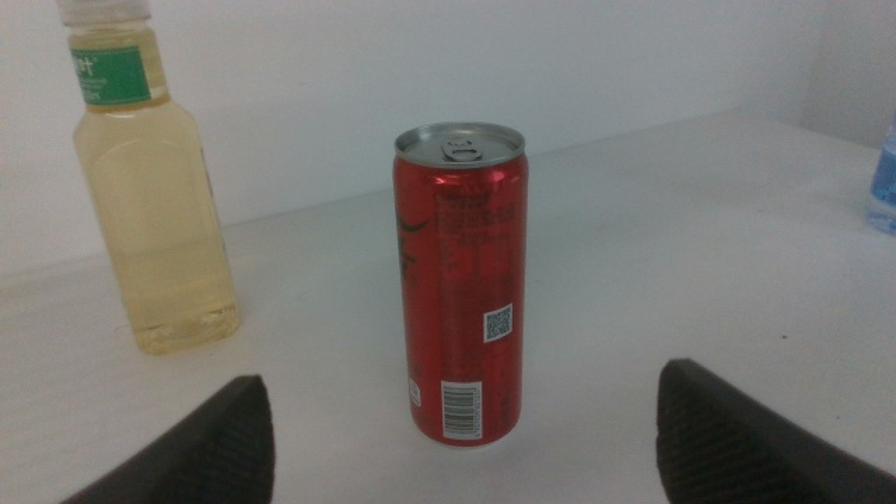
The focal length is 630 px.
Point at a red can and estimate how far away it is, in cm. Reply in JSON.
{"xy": [462, 167], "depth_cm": 23.7}
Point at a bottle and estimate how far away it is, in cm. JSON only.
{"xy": [137, 147], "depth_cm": 33.3}
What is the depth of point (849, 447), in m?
0.307
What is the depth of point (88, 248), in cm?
50.7
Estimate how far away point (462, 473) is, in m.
0.302
